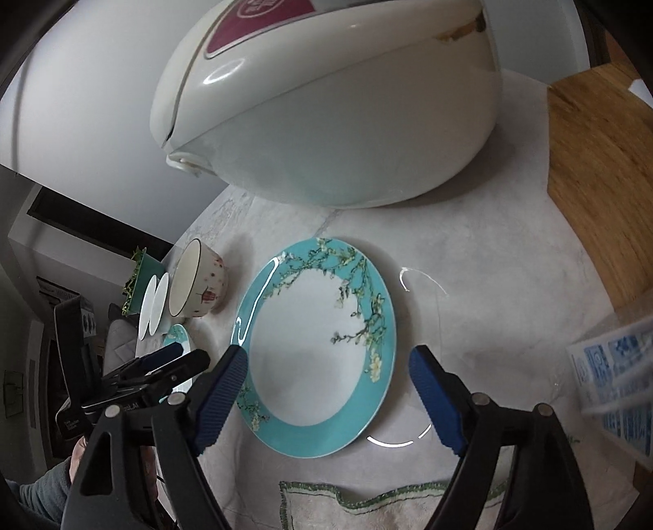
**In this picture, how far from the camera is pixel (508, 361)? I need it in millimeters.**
About 118 millimeters.

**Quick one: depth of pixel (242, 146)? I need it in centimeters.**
Depth: 11.8 centimeters.

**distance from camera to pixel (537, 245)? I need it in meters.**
The depth is 0.121 meters.

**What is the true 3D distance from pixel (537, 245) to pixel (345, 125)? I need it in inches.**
Around 5.5 inches, point to point.

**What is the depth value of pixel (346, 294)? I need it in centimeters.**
Around 20.5 centimeters.

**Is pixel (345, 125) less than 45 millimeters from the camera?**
no

